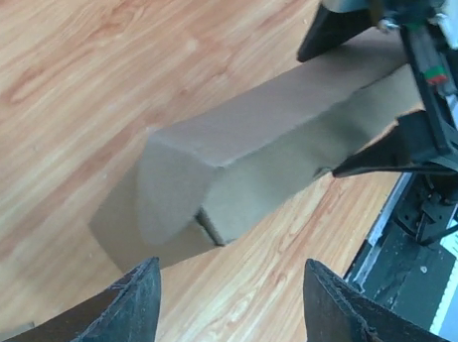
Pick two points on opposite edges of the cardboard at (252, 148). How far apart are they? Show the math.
Actual size ≈ 6.5 cm
Edges: (229, 100), (279, 205)
Apparent size = √((279 - 229)² + (205 - 100)²) = 116 px
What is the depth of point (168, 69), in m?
0.461
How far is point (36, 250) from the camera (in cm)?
35.2
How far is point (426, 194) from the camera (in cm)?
54.2
